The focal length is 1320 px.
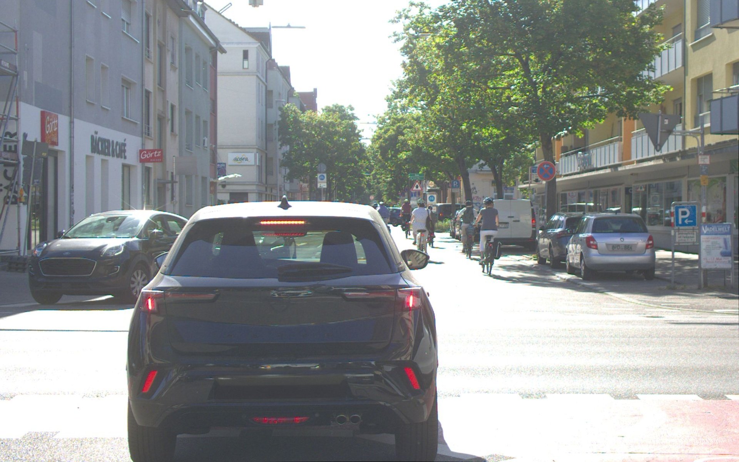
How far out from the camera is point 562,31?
35.8m

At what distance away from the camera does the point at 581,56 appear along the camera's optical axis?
122 feet

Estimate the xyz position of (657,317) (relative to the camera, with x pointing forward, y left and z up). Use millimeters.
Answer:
(18708, -4127, -1282)

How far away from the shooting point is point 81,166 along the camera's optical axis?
35471 mm

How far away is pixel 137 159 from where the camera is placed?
43.6 meters

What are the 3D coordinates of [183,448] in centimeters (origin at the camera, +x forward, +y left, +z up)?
(775, 108, -130)

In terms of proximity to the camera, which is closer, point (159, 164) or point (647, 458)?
point (647, 458)

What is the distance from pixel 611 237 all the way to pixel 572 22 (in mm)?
8984

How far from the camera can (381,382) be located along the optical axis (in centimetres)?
705

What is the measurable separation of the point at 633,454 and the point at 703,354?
550 centimetres

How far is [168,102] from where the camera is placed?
50479 millimetres

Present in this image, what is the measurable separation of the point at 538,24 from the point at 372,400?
102ft

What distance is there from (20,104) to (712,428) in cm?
2410

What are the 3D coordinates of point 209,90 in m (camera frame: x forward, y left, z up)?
(62.12, 7.41, 6.34)

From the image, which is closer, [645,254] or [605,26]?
[645,254]

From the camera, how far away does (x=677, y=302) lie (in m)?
22.8

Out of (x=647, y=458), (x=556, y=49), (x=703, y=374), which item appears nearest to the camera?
(x=647, y=458)

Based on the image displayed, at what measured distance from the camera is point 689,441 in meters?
8.75

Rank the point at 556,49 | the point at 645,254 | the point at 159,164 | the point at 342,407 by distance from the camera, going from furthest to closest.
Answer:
the point at 159,164
the point at 556,49
the point at 645,254
the point at 342,407

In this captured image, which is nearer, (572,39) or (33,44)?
(33,44)

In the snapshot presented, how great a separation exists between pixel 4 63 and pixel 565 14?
15427mm

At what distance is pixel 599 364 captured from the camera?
12.7m

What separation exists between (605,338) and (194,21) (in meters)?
44.9
